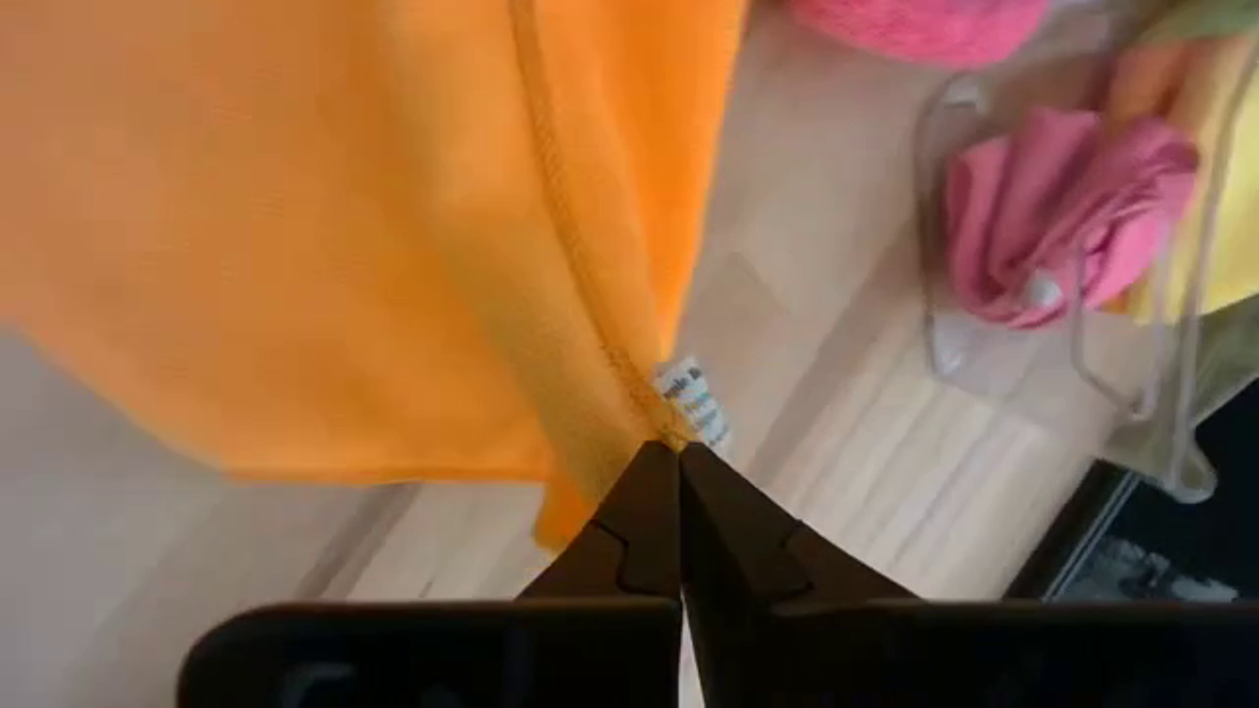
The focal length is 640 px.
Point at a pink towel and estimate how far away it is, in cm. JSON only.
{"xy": [1055, 185], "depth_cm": 25.5}
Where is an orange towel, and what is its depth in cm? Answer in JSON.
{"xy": [351, 207], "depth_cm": 17.0}
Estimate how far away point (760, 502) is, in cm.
8.1
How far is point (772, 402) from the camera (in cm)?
27.5
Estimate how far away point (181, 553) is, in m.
0.179
